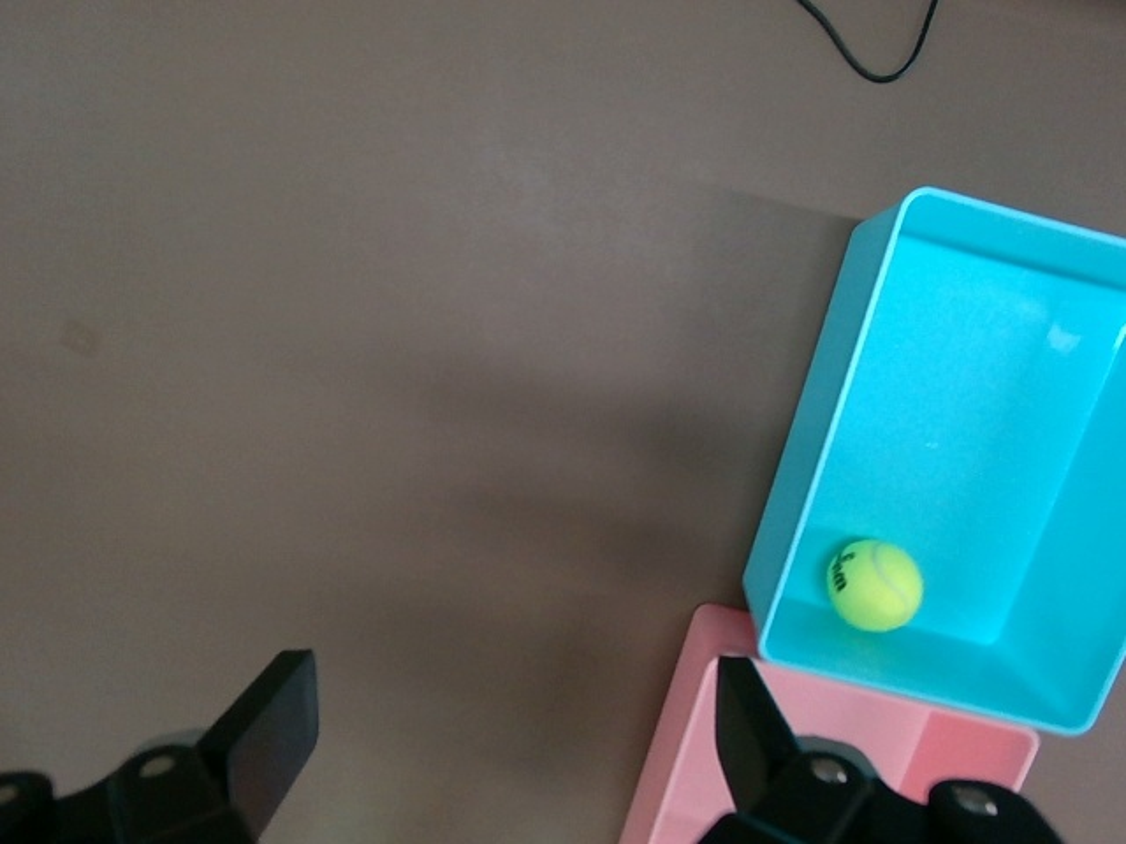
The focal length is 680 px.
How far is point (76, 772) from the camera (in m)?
0.608
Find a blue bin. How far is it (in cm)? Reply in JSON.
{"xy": [959, 429], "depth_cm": 52.7}
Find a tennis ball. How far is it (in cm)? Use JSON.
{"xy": [873, 581], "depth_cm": 50.0}
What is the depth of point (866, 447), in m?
0.532
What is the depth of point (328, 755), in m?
0.598
